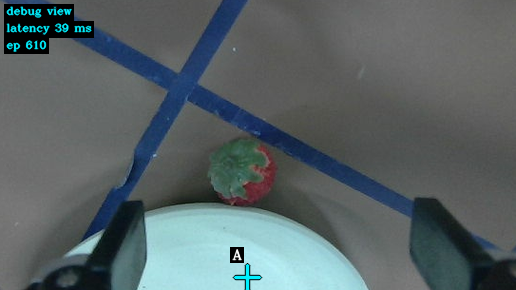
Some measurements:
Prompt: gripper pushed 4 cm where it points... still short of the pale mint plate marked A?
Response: yep

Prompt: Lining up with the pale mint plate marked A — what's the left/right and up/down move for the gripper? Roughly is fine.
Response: Move 1 cm left and 8 cm down to align with the pale mint plate marked A.

